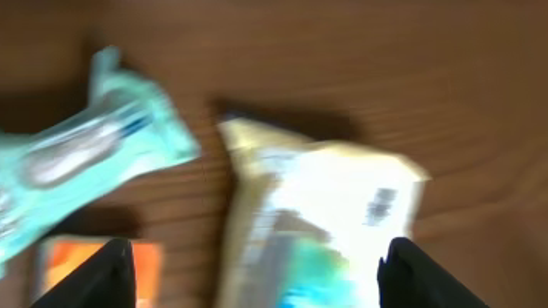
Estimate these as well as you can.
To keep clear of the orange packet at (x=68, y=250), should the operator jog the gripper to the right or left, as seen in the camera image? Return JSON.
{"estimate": "right"}
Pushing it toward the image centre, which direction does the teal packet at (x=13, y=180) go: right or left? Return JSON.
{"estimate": "right"}
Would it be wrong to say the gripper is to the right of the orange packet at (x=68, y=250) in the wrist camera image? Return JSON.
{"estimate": "no"}
